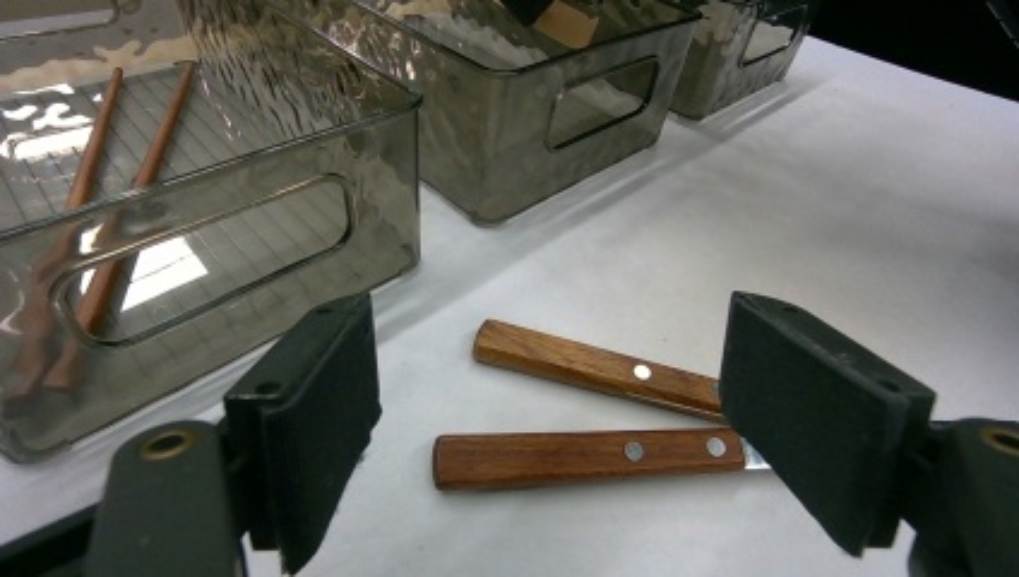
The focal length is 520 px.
Q1. Tell me how wide the riveted handle near (517, 460) is. A rough figure will do.
A1. The riveted handle near (517, 460) has a width of 14 mm.

Q2. closest to cam between the chopstick near (94, 308) and the riveted handle near (517, 460)?
A2. Of the chopstick near (94, 308) and the riveted handle near (517, 460), the shallower in depth is the riveted handle.

Q3. I need the length of the riveted handle near (517, 460). A rough figure will do.
A3. The longest side of the riveted handle near (517, 460) is approximately 98 mm.

